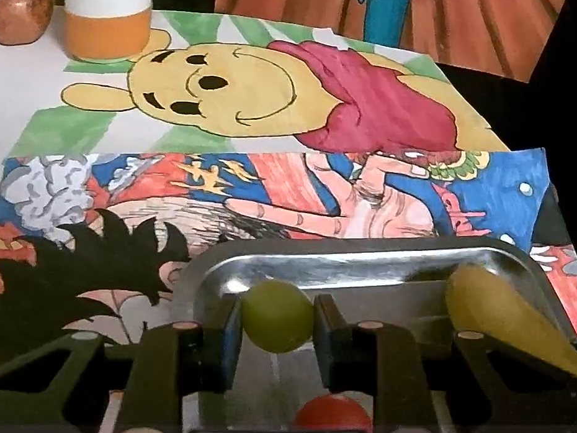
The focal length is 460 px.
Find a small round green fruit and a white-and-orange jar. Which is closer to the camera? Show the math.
Small round green fruit: pixel (277, 315), depth ≈ 13.4 cm
White-and-orange jar: pixel (108, 4), depth ≈ 34.2 cm
Depths: 13.4 < 34.2
Answer: small round green fruit
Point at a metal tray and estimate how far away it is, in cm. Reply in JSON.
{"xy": [353, 261], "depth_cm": 23.5}
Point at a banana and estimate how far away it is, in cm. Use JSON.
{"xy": [509, 314], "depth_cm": 18.1}
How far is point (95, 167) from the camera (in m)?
0.264
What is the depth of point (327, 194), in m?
0.275
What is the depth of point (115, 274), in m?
0.218
